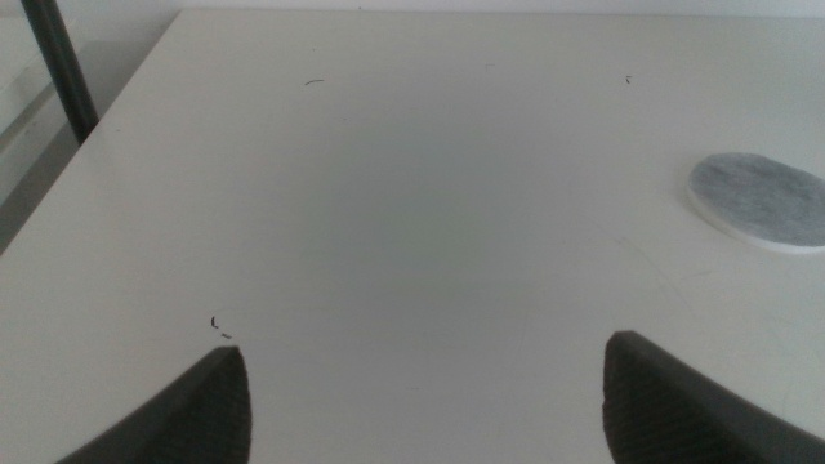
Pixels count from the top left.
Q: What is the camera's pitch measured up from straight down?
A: 50°
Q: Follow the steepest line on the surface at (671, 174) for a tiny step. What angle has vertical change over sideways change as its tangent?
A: 0°
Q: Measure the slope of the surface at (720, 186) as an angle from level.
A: 1°
